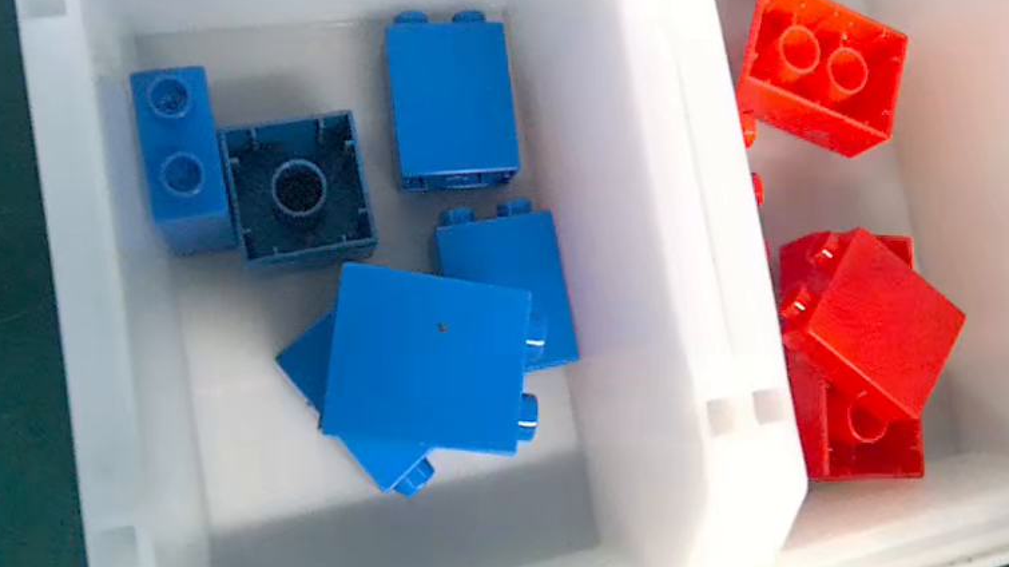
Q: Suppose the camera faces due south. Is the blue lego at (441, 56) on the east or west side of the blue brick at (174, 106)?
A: west
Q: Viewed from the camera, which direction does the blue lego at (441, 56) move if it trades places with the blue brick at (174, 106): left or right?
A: left
